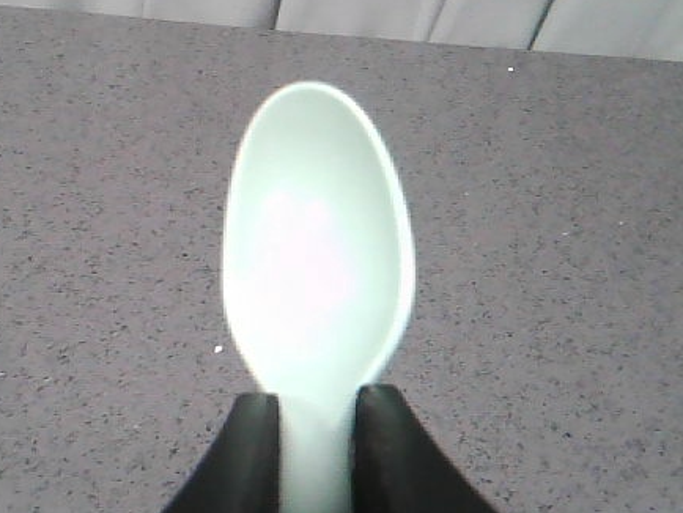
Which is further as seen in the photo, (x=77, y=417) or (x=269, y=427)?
(x=77, y=417)

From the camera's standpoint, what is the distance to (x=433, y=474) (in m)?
0.082

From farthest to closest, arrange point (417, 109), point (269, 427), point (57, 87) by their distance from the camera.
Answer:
point (417, 109)
point (57, 87)
point (269, 427)

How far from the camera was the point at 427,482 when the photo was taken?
8.1cm

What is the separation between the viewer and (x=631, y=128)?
0.648m

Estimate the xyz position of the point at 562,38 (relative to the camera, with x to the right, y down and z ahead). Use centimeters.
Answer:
(19.1, -18.9, 68.2)

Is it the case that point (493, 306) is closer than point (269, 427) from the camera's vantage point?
No

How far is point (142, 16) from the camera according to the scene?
61.0 cm

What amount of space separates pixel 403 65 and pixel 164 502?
0.405 metres

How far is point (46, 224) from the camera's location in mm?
465

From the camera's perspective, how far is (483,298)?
503 millimetres

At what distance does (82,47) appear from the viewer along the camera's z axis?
57.6 centimetres

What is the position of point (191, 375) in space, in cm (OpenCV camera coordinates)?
(-8.1, 6.4, 41.9)

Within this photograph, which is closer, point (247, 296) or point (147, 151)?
point (247, 296)

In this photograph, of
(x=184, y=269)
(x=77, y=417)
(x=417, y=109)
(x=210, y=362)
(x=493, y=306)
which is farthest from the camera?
(x=417, y=109)

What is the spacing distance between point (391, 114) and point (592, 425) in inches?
10.79

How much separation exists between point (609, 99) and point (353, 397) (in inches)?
24.19

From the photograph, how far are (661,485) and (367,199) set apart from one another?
37.5 centimetres

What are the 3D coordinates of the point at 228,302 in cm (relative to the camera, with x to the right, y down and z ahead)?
(-1.8, 0.7, 12.3)

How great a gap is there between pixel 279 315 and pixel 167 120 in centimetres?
45.8

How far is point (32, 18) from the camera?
0.582 m

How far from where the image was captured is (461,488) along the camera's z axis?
71mm

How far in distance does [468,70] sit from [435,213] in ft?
0.553
